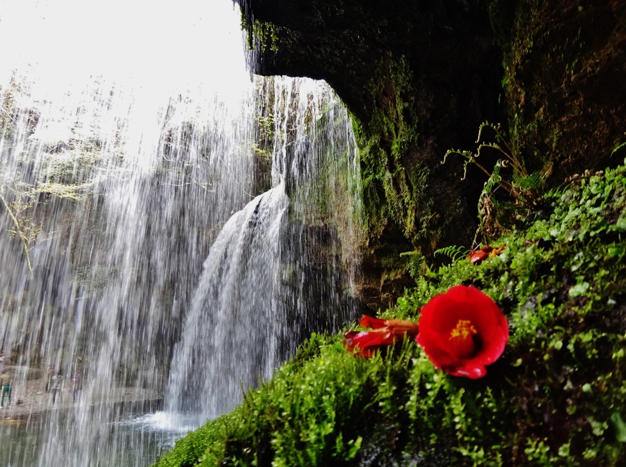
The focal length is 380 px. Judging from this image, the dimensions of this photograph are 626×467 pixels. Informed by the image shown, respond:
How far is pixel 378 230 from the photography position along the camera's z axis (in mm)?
5324

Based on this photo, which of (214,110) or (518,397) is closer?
(518,397)

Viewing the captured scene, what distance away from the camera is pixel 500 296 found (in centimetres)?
150

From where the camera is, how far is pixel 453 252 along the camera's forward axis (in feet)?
9.93

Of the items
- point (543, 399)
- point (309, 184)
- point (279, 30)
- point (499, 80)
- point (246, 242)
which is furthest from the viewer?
point (246, 242)

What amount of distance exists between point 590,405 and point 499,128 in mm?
3011

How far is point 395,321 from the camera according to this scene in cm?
146

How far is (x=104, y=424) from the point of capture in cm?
984

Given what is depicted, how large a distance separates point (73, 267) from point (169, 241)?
13.2 feet

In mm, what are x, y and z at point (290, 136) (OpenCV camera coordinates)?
(-691, -2941, 11453)

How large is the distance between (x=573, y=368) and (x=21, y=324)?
1667 cm

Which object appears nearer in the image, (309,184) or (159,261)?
(309,184)

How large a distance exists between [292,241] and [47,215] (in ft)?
36.2

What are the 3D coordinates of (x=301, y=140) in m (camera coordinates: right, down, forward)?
(-0.26, -2.00, 8.16)

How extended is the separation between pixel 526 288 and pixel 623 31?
7.11 ft

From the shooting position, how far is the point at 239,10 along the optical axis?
4.54 m

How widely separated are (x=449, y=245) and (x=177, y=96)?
37.9ft

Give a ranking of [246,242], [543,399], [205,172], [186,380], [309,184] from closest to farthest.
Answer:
[543,399]
[309,184]
[246,242]
[186,380]
[205,172]

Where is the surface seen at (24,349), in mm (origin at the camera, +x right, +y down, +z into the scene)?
(-9969, 4028, 13133)

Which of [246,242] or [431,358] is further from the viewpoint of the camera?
[246,242]

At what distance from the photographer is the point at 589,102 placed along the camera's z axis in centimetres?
277

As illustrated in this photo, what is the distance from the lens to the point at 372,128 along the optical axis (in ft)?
16.4

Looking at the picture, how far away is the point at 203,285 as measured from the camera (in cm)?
1037
